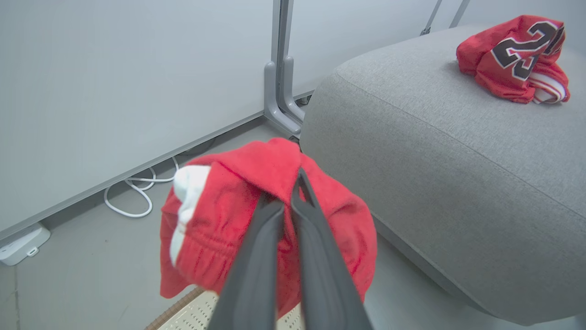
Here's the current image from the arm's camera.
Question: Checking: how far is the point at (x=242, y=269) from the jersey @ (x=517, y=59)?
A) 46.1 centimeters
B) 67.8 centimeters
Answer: A

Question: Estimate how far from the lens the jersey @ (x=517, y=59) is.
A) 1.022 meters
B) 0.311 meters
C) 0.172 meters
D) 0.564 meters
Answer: B

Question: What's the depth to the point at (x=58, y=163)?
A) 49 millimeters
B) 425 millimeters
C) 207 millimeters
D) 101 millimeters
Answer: B

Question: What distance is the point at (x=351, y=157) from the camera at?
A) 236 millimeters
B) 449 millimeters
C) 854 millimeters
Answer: B

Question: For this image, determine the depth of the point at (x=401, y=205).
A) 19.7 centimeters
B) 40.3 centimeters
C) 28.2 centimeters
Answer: B

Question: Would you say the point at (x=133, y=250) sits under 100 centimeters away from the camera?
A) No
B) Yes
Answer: B

